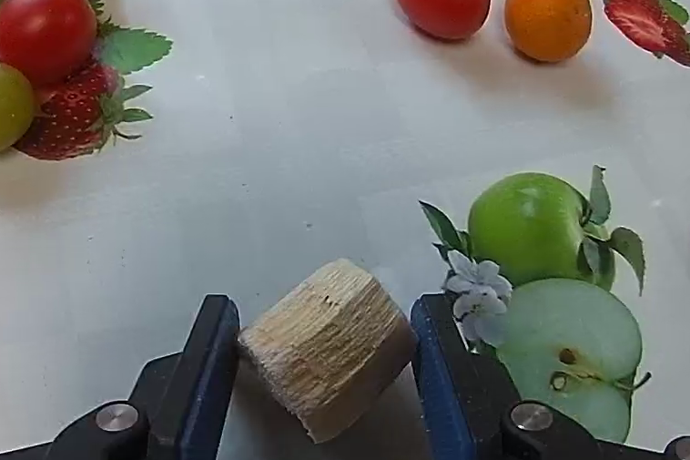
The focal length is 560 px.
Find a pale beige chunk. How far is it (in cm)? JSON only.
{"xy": [338, 339], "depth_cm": 10.5}
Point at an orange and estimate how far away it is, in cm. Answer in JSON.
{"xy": [544, 10], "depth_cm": 18.4}
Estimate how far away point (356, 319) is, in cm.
10.7
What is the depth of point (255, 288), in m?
0.138
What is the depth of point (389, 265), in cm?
14.8
